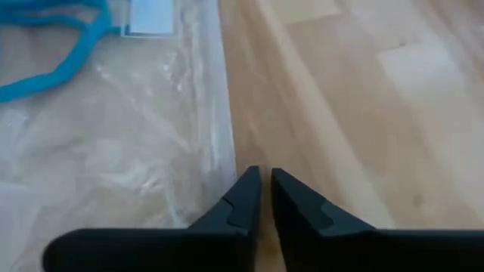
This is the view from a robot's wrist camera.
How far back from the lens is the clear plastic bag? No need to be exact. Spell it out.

four inches

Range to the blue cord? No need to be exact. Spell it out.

five inches

